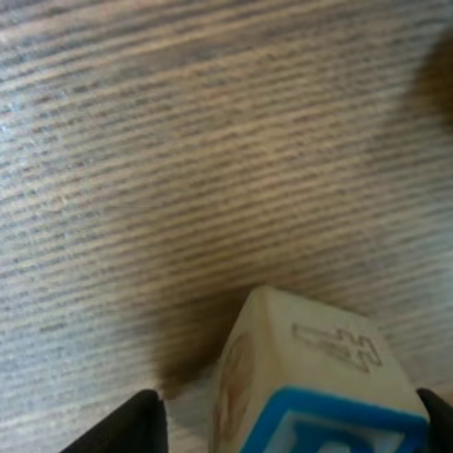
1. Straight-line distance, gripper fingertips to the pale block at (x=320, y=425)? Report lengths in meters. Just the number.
0.024
